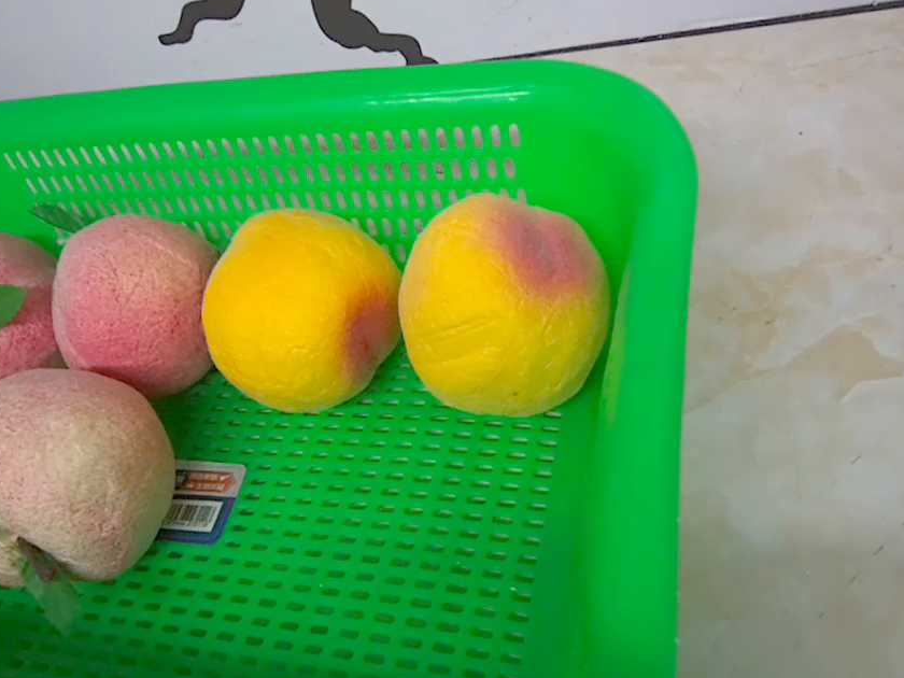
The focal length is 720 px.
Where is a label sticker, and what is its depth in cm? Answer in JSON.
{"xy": [208, 481], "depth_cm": 30.7}
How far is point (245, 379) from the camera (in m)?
0.280
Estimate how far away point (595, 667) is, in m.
0.152
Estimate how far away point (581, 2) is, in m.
0.469
